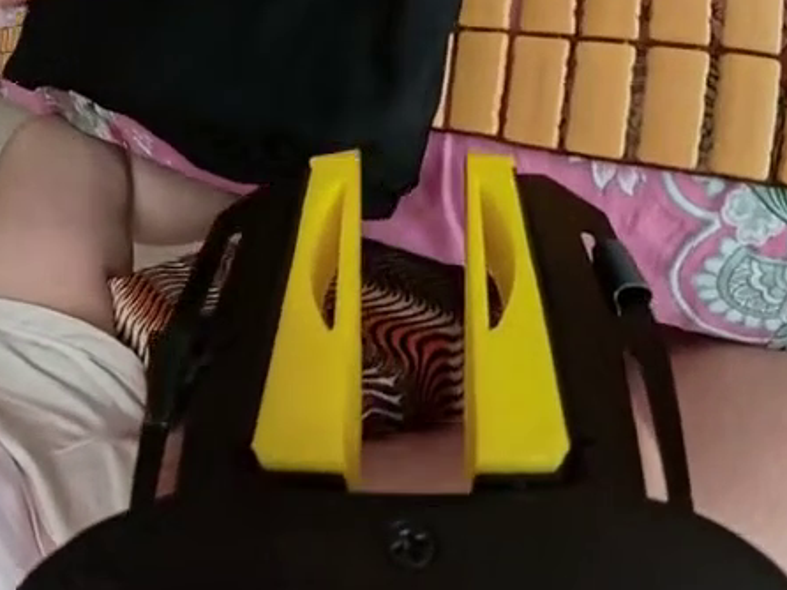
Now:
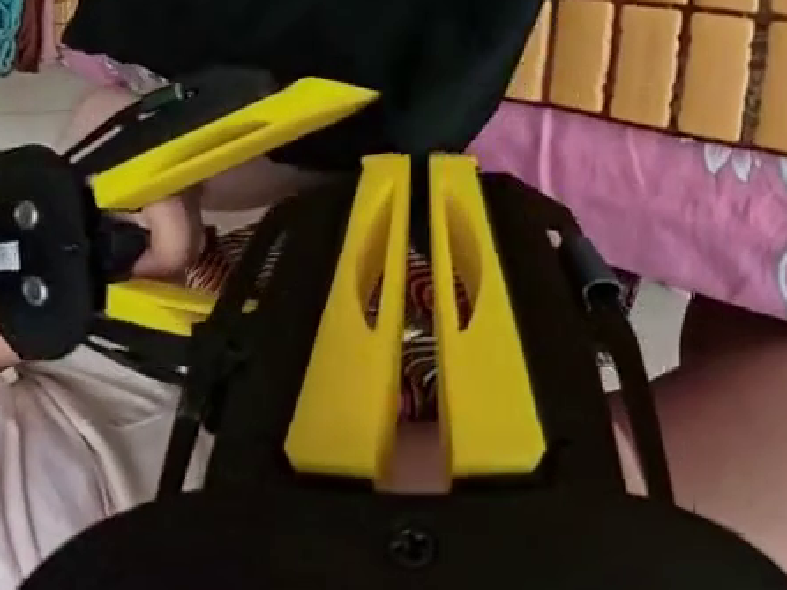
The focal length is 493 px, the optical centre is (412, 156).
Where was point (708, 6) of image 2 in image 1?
[593, 35]
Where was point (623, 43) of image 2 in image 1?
[516, 71]
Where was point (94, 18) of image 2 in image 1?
[37, 46]
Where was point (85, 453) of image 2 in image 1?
[14, 473]
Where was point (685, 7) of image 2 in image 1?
[572, 37]
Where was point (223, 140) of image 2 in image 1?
moved
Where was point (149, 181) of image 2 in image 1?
moved
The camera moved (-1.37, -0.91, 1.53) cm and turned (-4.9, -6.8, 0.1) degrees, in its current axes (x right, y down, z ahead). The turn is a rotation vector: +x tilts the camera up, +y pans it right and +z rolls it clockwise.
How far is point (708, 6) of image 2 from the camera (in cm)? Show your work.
Same point in image 1: (593, 35)
Lens distortion: too large to triangulate
Depth by eye ≈ 15.1 cm
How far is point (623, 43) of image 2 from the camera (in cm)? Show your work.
Same point in image 1: (516, 71)
Lens distortion: too large to triangulate
Depth by eye ≈ 17.2 cm
